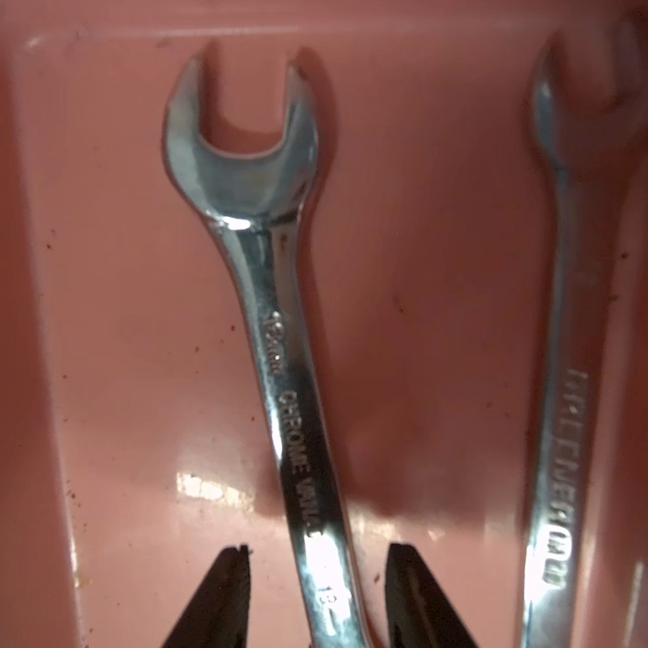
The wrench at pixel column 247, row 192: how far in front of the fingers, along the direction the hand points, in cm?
Still 3.6 centimeters.
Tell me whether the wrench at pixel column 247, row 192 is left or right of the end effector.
Hmm, left.
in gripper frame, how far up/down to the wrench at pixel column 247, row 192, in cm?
Shift 6.9 centimeters up.
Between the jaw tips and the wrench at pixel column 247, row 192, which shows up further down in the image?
In the image, the jaw tips appear further down.
